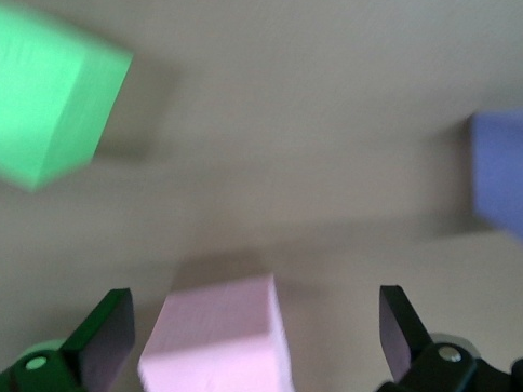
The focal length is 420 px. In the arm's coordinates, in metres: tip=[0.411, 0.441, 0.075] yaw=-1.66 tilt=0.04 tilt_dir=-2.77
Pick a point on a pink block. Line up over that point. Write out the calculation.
Pink block: at (219, 340)
Spot straight below the gripper: (262, 224)
Gap right in the image ≈ -0.019 m
Gap up in the image ≈ -0.035 m
Image right, in the arm's axes = (cos(yaw), sin(yaw)) = (cos(-1.66), sin(-1.66)) = (-0.089, -0.996)
Image up, in the arm's axes = (-sin(yaw), cos(yaw)) = (0.996, -0.089)
Move = gap right × image right + gap up × image up = -0.019 × (-0.089, -0.996) + (-0.035) × (0.996, -0.089) = (-0.033, 0.022) m
Goal = tip + move = (0.411, 0.441) + (-0.033, 0.022) = (0.378, 0.463) m
Length of the move = √((-0.033)² + 0.022²) = 0.040 m
Already lined up (within 0.02 m)? 0.040 ≥ 0.02, so no
